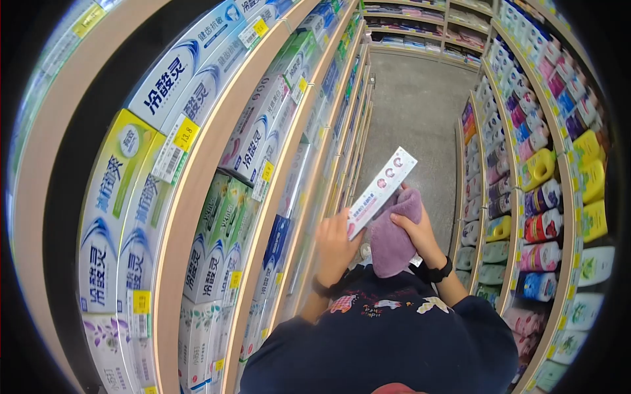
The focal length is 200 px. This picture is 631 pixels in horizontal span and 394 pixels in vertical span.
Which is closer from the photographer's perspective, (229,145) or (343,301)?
(343,301)

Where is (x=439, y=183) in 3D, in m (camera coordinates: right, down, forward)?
(1.039, -0.094, 1.436)

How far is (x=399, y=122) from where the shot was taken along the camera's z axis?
1559 mm

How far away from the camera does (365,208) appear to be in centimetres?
37.3

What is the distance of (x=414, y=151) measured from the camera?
4.823ft

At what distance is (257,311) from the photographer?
450 mm

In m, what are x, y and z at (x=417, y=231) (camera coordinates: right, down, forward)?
(0.187, 0.067, 0.324)

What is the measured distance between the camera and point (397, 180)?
13.44 inches

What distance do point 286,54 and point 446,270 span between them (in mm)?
589

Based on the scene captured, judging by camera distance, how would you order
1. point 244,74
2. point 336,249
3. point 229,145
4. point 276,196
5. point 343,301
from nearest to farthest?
point 244,74 < point 343,301 < point 229,145 < point 336,249 < point 276,196

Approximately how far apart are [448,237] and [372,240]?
4.598ft

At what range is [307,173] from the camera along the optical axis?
0.583 meters

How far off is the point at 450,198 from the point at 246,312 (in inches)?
65.25

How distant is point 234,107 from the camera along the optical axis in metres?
0.254

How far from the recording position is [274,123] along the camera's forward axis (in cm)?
38.7

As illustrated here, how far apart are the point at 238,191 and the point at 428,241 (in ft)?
1.136

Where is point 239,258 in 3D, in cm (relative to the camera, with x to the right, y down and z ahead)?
(-14.6, 12.6, 36.2)

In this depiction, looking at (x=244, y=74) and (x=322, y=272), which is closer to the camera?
(x=244, y=74)

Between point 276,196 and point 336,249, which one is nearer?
point 336,249

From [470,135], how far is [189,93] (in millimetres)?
1743

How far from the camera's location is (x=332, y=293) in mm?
372

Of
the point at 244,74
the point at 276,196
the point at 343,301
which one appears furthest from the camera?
the point at 276,196

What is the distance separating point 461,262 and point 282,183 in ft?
4.251
